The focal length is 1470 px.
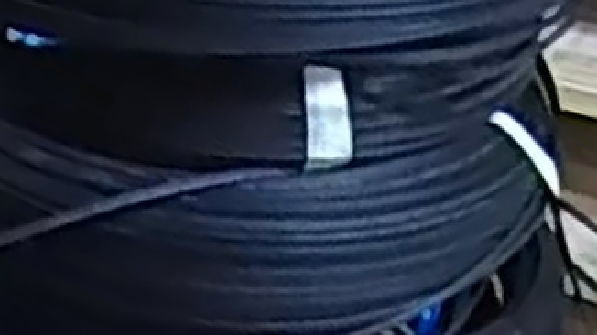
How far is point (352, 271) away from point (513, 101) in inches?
5.33

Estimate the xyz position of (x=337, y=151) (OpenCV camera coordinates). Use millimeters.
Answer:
(17, -7, 650)

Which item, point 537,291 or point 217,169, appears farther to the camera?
point 537,291

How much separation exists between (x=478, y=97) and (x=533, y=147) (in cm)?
5.3

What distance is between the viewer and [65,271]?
0.633m

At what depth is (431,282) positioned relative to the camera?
671 mm

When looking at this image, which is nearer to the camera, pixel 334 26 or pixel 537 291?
pixel 334 26

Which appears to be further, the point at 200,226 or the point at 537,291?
the point at 537,291

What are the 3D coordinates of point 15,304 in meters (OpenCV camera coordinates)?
(-0.126, 0.061, 0.656)

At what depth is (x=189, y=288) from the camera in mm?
641

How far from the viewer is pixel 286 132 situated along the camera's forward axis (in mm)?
643

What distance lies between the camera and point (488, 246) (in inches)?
26.71

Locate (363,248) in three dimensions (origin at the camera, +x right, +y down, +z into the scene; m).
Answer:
(0.029, 0.036, 0.661)

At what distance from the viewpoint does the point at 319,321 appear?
0.658 metres

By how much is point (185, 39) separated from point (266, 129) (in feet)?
0.179

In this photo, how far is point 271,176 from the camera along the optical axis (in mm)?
643

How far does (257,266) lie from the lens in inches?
25.44

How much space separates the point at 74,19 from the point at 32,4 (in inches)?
1.05

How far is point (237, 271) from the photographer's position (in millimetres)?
644

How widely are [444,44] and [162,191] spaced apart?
0.140m

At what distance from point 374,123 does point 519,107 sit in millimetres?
117
